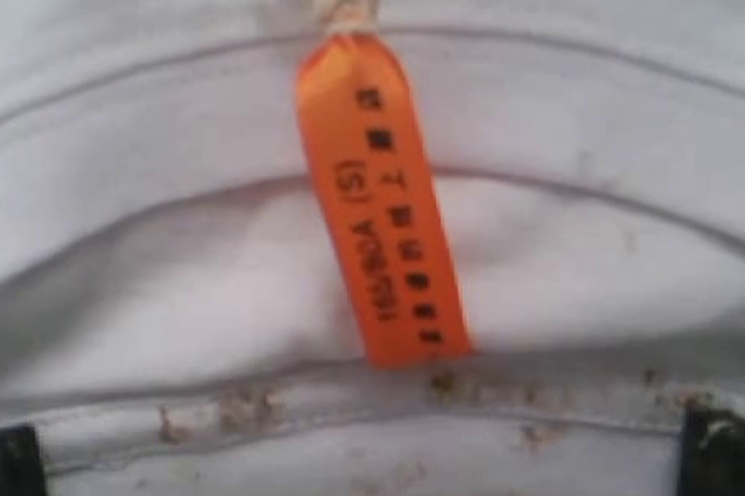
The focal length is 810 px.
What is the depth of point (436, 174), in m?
0.114
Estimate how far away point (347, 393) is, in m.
0.123
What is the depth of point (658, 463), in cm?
12.5
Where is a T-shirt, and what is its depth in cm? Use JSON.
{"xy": [79, 250], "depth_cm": 11.5}
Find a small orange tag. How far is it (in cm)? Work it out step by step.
Position in the image: (372, 176)
Endpoints: (324, 213), (431, 187)
Size in pixels = √((431 − 324)² + (213 − 187)²) = 110 px
Real size ≈ 1.4 cm
Depth = focal length × real size ÷ size in pixels = 810 × 1.4 ÷ 110 = 10.3 cm
